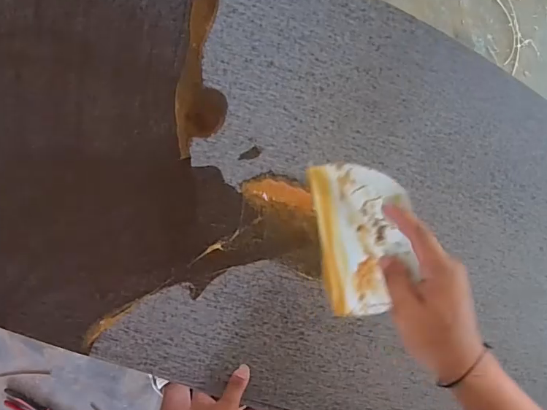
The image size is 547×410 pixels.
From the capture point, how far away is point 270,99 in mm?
509

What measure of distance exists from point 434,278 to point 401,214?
0.059m

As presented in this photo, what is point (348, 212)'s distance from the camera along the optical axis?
1.368ft

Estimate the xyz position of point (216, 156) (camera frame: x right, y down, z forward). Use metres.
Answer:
(-0.065, -0.056, 0.511)

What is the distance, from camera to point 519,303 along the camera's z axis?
0.622m

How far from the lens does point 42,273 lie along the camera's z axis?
0.474 metres

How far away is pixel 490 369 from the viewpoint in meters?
0.319

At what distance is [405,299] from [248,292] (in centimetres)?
23.2

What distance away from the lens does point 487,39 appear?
1.143 metres

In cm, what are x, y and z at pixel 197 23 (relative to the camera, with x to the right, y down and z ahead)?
(-8.1, -20.6, 47.3)

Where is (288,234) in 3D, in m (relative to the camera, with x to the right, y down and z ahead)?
(0.018, 0.034, 0.537)

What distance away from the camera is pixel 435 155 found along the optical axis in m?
0.549

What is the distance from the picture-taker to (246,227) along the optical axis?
0.527 meters

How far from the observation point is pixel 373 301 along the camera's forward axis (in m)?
0.414
